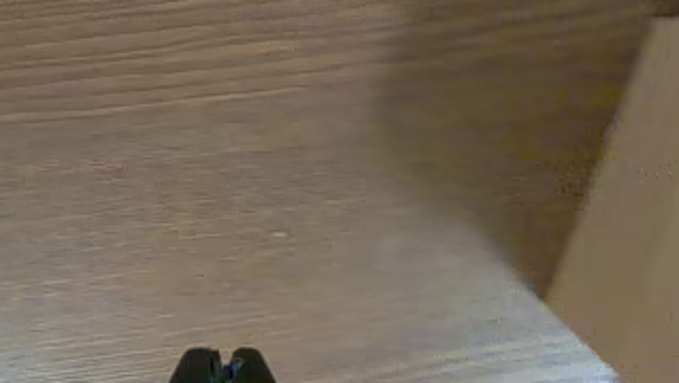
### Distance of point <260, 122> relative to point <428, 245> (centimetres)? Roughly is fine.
roughly 9cm

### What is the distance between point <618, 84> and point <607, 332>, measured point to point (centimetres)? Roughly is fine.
roughly 11cm

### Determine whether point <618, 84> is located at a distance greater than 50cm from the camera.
no

